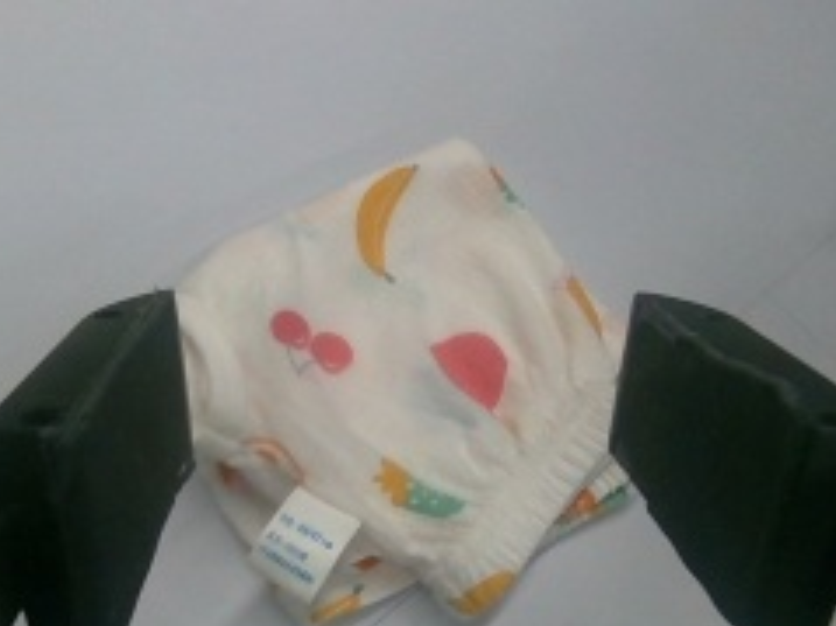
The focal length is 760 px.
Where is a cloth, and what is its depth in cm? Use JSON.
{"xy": [404, 340], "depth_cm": 26.2}
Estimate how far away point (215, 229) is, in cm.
28.2
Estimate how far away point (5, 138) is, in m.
0.284
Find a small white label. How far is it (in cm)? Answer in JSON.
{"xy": [309, 529], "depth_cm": 20.1}
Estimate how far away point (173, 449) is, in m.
0.107
